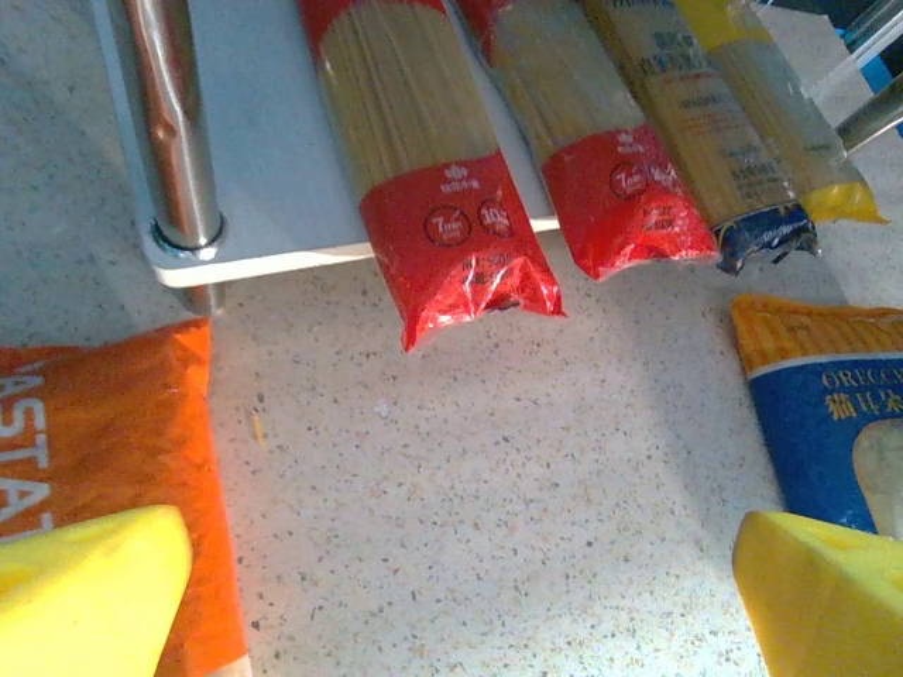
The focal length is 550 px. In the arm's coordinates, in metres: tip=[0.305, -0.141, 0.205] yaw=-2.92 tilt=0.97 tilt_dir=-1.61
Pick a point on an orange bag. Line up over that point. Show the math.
Orange bag: at (105, 426)
Going straight down, the gripper lands at: (318, 578)
Offset right in the image ~ -0.094 m
Offset up in the image ~ 0.050 m
Image right, in the arm's axes = (cos(yaw), sin(yaw)) = (cos(-2.92), sin(-2.92)) = (-0.976, -0.220)
Image up, in the arm's axes = (-sin(yaw), cos(yaw)) = (0.220, -0.976)
Move = offset right * image right + offset up * image up = -0.094 * (-0.976, -0.220) + 0.050 * (0.220, -0.976) = (0.103, -0.028) m
Target = tip + move = (0.305, -0.141) + (0.103, -0.028) = (0.408, -0.169) m
Distance to move = sqrt(0.103**2 + (-0.028)**2) = 0.107 m
Lined up already (within 0.02 m)? 0.107 >= 0.02, so no
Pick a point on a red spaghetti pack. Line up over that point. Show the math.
Red spaghetti pack: at (625, 208)
Going straight down, the gripper lands at: (318, 578)
Offset right in the image ~ 0.123 m
Offset up in the image ~ 0.174 m
Image right, in the arm's axes = (cos(yaw), sin(yaw)) = (cos(-2.92), sin(-2.92)) = (-0.976, -0.220)
Image up, in the arm's axes = (-sin(yaw), cos(yaw)) = (0.220, -0.976)
Move = offset right * image right + offset up * image up = 0.123 * (-0.976, -0.220) + 0.174 * (0.220, -0.976) = (-0.082, -0.197) m
Target = tip + move = (0.305, -0.141) + (-0.082, -0.197) = (0.223, -0.338) m
Distance to move = sqrt((-0.082)**2 + (-0.197)**2) = 0.213 m
Lined up already (within 0.02 m)? 0.213 >= 0.02, so no
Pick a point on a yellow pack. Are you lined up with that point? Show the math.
Yellow pack: at (833, 189)
Going straight down, the gripper lands at: (318, 578)
Offset right in the image ~ 0.291 m
Offset up in the image ~ 0.234 m
Image right, in the arm's axes = (cos(yaw), sin(yaw)) = (cos(-2.92), sin(-2.92)) = (-0.976, -0.220)
Image up, in the arm's axes = (-sin(yaw), cos(yaw)) = (0.220, -0.976)
Move = offset right * image right + offset up * image up = 0.291 * (-0.976, -0.220) + 0.234 * (0.220, -0.976) = (-0.233, -0.292) m
Target = tip + move = (0.305, -0.141) + (-0.233, -0.292) = (0.072, -0.433) m
Distance to move = sqrt((-0.233)**2 + (-0.292)**2) = 0.374 m
Lined up (within 0.02 m)? 0.374 >= 0.02, so no
